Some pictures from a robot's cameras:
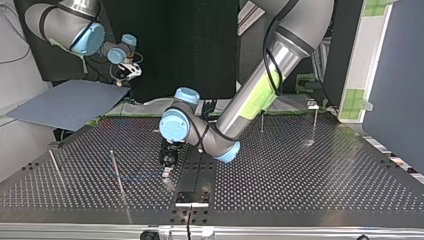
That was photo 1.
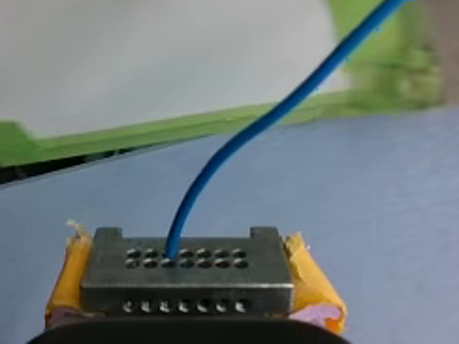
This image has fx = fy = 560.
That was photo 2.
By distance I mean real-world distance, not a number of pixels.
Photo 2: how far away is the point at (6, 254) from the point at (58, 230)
6.4 cm

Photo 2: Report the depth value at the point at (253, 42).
33.2 cm

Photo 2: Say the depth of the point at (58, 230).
47.8 cm

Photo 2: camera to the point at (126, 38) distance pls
33.9 cm

